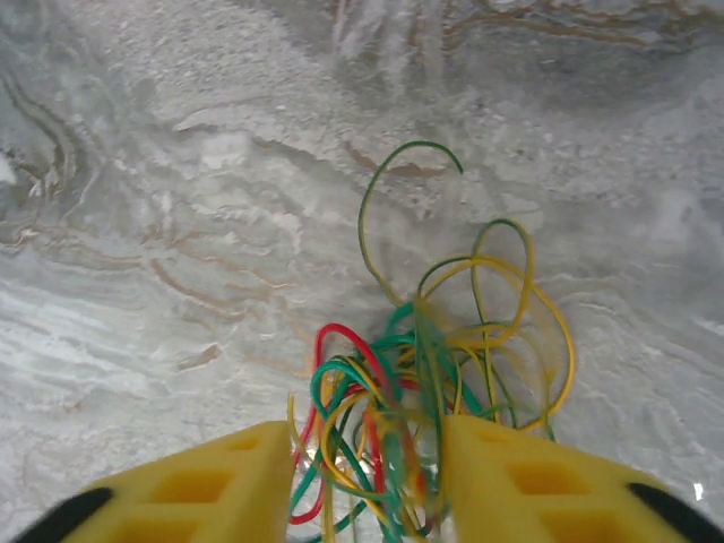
In camera coordinates, the spot at pixel (653, 184) has a depth of 14.5 cm.
Of the spot at pixel (303, 513) and the spot at pixel (572, 498), nearest the camera position is the spot at pixel (572, 498).
Of the spot at pixel (705, 284) and the spot at pixel (587, 497), nearest the camera position is the spot at pixel (587, 497).
From the lens, the spot at pixel (390, 324) is about 17.1 cm away.
The depth at the spot at pixel (574, 361) is 15.4 cm.
